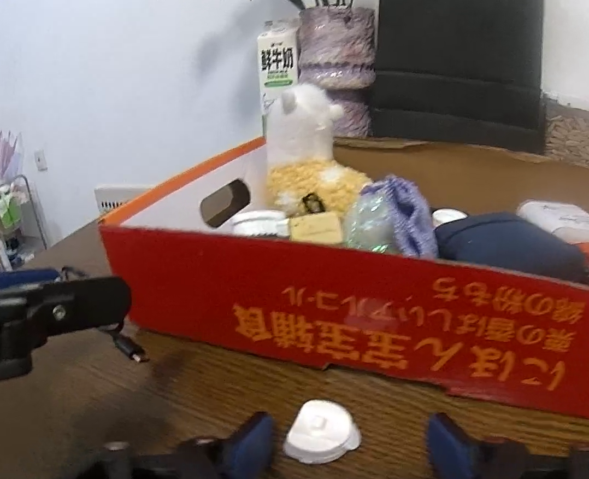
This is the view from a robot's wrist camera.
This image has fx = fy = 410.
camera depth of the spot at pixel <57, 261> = 37 cm
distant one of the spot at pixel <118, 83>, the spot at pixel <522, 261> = the spot at pixel <118, 83>
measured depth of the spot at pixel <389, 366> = 17 cm
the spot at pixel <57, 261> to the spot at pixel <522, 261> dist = 40 cm
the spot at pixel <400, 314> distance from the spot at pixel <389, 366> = 3 cm
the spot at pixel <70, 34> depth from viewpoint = 105 cm
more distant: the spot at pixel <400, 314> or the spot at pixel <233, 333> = the spot at pixel <233, 333>
